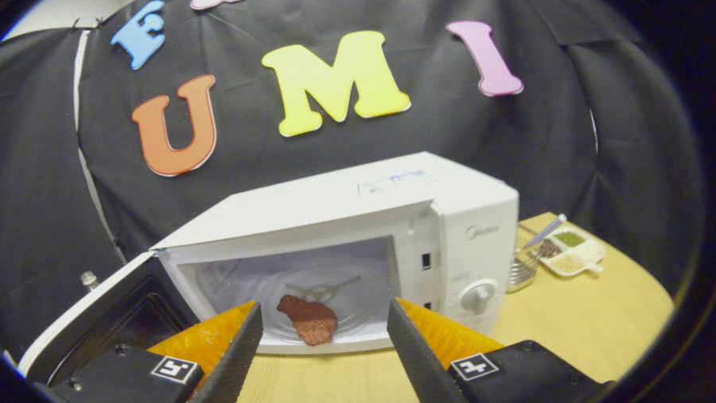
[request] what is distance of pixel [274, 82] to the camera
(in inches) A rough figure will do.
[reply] about 24 inches
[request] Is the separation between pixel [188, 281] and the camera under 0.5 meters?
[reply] yes
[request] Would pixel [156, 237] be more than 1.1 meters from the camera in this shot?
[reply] no
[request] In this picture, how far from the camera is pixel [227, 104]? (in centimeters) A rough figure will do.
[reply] about 60 centimeters
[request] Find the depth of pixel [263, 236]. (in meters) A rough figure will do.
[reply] about 0.24 meters
